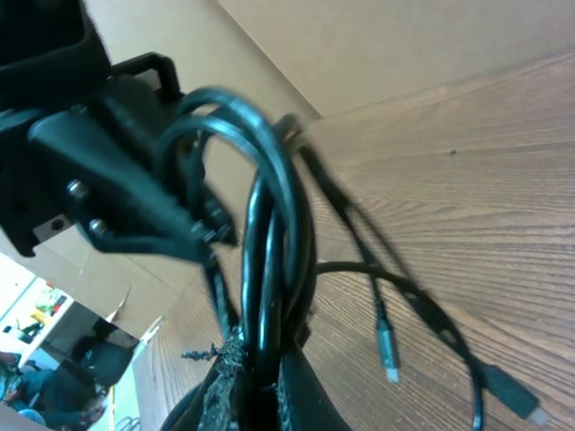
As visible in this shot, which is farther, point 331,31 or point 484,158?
point 331,31

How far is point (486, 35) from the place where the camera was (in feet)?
1.851

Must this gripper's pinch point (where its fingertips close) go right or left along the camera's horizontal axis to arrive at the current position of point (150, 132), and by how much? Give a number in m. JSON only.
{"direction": "left", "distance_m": 0.049}

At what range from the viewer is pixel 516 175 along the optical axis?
44.4cm

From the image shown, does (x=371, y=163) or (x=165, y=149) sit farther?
(x=371, y=163)

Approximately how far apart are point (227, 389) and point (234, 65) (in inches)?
40.97

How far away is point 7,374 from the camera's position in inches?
116.16

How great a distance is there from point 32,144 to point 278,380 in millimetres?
128

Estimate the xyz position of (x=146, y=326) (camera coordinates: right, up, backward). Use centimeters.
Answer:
(-35.2, -27.7, -95.8)

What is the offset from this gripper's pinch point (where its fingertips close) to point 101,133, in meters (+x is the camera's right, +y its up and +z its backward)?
(-0.066, 0.065, -0.048)

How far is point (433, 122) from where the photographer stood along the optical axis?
0.644 m

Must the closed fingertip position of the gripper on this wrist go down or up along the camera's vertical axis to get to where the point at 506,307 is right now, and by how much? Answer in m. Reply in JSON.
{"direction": "down", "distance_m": 0.048}

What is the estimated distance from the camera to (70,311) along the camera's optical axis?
124.61 inches

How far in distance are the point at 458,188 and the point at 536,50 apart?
229 millimetres

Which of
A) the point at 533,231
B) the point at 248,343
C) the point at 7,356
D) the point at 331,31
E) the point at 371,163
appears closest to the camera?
the point at 248,343

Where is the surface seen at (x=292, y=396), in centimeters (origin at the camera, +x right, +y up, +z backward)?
(0.1, -3.0, -6.5)

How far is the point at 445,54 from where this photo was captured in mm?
638

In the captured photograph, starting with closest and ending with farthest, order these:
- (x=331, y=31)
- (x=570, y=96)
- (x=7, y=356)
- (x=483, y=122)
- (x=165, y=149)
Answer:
(x=165, y=149)
(x=570, y=96)
(x=483, y=122)
(x=331, y=31)
(x=7, y=356)

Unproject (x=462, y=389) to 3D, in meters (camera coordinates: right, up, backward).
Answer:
(0.149, -0.148, -0.335)

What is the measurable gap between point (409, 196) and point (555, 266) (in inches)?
9.30

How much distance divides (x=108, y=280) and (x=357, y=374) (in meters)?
0.696

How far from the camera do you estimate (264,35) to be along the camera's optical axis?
3.015ft

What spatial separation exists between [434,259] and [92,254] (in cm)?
76.0

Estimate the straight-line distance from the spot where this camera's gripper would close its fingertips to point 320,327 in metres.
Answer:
0.443

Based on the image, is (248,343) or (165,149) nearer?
(248,343)

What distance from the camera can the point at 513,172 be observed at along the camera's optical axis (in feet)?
1.474

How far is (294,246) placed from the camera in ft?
0.289
